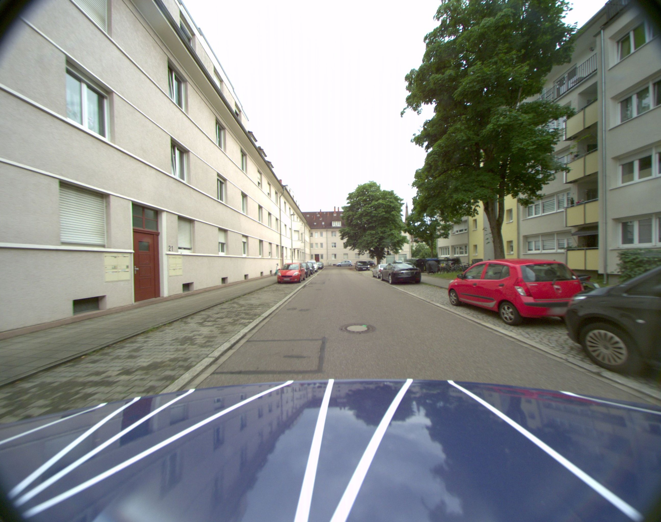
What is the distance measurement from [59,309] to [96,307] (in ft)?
3.25

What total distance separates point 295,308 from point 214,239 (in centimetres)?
676

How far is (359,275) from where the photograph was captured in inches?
1057

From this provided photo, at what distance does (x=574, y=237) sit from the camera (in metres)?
14.8

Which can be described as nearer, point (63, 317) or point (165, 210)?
point (63, 317)

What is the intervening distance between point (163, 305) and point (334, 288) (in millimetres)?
8277

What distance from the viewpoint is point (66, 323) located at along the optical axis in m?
5.41

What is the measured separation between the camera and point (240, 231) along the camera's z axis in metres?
15.7

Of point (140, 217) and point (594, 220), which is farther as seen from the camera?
point (594, 220)

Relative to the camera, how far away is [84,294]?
228 inches

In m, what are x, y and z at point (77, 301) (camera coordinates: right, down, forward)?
(-6.19, 0.93, 5.65)

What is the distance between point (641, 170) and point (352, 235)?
121 feet

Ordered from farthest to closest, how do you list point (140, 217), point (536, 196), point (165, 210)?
1. point (536, 196)
2. point (165, 210)
3. point (140, 217)

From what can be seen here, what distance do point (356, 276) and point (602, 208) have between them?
58.0 ft

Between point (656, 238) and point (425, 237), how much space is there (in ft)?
61.3

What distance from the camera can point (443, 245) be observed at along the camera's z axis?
32.4m

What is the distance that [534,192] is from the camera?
1416 cm

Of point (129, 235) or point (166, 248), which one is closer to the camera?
point (129, 235)

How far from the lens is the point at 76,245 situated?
5.80m

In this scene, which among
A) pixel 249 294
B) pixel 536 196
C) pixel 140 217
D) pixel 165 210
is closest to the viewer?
pixel 140 217

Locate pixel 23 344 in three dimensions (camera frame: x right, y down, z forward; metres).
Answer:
(-6.17, 1.62, 4.65)

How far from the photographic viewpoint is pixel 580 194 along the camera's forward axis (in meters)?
14.5

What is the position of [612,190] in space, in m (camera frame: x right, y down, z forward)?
(12.82, -3.33, 10.58)
